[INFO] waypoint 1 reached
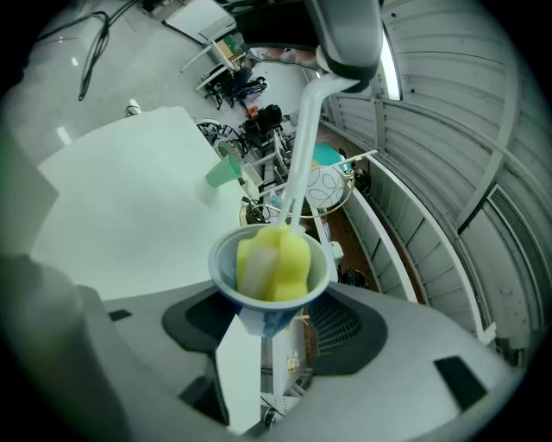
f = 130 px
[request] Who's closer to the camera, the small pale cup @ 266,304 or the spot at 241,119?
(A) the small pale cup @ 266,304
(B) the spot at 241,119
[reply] (A)
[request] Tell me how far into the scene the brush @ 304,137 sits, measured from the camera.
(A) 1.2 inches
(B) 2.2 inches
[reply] (B)
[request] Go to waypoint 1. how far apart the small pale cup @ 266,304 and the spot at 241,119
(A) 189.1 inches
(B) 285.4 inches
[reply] (A)
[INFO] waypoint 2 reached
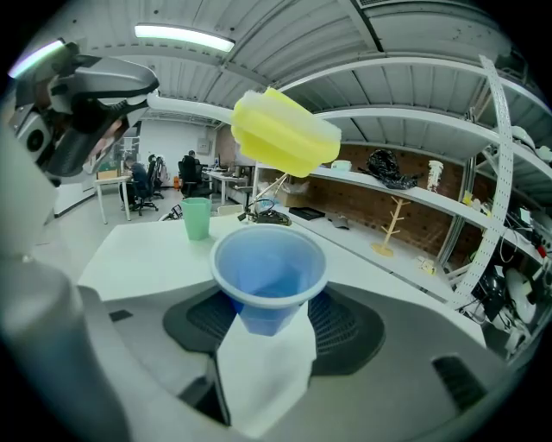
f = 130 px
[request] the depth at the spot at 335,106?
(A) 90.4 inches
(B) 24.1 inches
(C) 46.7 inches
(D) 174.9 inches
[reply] (C)
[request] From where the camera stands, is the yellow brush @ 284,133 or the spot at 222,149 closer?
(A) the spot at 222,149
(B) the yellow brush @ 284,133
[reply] (B)
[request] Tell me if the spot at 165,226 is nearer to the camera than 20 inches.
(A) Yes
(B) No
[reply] (A)
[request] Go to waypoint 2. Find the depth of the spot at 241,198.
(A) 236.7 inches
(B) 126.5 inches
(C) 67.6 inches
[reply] (B)
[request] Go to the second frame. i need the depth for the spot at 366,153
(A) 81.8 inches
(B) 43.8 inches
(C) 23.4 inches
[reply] (B)
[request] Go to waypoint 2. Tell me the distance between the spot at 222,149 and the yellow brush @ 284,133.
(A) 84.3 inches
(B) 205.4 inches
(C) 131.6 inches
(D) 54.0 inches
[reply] (B)
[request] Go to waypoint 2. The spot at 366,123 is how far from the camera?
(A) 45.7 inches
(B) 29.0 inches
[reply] (B)
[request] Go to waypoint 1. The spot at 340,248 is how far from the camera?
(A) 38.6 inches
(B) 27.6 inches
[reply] (A)
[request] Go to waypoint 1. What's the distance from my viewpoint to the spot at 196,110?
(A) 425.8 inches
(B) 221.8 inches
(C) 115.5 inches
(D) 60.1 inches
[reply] (D)
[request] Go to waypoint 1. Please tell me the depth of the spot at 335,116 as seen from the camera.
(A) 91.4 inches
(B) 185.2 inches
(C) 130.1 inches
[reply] (C)
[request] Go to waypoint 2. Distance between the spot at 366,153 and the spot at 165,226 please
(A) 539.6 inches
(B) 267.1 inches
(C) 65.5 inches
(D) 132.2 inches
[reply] (C)
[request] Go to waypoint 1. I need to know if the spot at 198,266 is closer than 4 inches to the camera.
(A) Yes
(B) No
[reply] (B)
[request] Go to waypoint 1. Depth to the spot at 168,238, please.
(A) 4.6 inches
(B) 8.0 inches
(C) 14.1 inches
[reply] (B)
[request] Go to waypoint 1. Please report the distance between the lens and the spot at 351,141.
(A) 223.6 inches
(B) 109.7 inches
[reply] (B)
